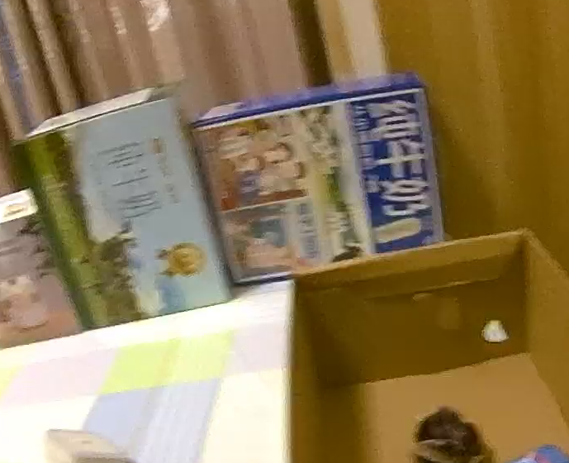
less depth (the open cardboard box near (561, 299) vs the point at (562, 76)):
The open cardboard box near (561, 299)
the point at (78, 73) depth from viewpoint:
157.2 cm
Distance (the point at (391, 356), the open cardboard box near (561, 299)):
17.6 cm
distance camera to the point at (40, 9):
147.0 cm
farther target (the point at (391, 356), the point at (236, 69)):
The point at (236, 69)
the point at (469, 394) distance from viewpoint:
52.2 cm
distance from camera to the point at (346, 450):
49.0 cm
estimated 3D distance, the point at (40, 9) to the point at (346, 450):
142.5 cm
